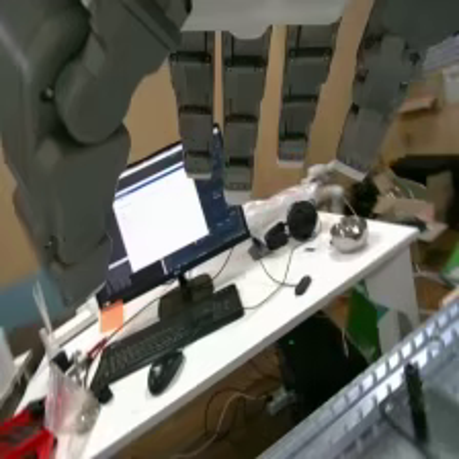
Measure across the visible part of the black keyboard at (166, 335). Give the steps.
Real span ≈ 43.7 cm
Opposite edges: (97, 371), (238, 300)
Apparent span = sqrt((238 - 97)^2 + (371 - 300)^2) = 158 px
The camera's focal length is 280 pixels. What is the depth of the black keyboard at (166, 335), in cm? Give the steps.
Depth = focal length * real span / apparent span = 280 * 43.7 / 158 = 77.4 cm
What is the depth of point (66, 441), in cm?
63.7
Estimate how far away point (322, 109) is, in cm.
305.2
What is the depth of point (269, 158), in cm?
273.7
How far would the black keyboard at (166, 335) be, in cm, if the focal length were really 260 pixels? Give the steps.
Depth = focal length * real span / apparent span = 260 * 43.7 / 158 = 71.9 cm
